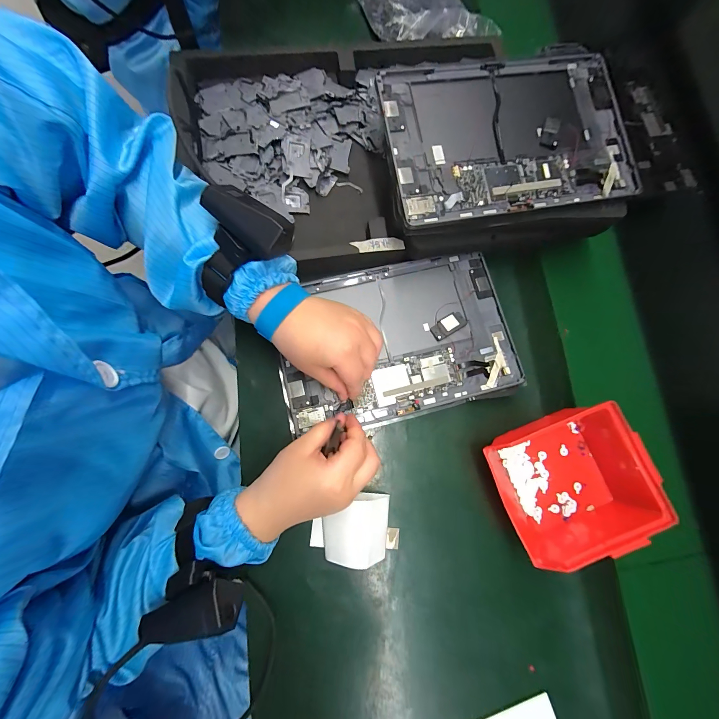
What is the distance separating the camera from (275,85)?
38.1 cm

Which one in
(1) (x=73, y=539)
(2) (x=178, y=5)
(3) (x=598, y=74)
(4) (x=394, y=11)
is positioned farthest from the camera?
(2) (x=178, y=5)

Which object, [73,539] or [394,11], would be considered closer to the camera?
[73,539]

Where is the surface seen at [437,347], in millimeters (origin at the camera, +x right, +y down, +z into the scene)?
(87, -14, 342)

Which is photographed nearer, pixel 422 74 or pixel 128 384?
pixel 128 384

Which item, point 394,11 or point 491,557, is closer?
point 491,557

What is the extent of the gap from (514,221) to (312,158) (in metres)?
0.244

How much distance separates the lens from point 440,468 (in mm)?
344

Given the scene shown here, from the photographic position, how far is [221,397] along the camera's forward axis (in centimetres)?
43.8

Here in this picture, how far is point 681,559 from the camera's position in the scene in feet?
1.147

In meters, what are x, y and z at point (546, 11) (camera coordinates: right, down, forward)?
(0.397, -0.739, 0.653)

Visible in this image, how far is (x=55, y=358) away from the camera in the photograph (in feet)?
0.545

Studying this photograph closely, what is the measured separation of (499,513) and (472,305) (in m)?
0.234

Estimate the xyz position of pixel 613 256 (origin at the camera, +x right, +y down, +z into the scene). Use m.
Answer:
(0.335, -0.136, 0.405)

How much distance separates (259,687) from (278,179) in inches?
21.11

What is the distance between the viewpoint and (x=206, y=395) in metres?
0.396

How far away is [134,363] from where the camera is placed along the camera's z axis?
9.18 inches

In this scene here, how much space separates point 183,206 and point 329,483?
251 mm

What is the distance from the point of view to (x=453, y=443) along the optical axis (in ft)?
1.145

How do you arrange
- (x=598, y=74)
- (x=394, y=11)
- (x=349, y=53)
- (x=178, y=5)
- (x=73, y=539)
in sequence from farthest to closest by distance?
(x=178, y=5) → (x=394, y=11) → (x=349, y=53) → (x=598, y=74) → (x=73, y=539)

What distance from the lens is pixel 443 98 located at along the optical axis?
319 millimetres

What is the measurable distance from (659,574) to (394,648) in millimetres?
306

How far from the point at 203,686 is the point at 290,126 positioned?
28.88 inches
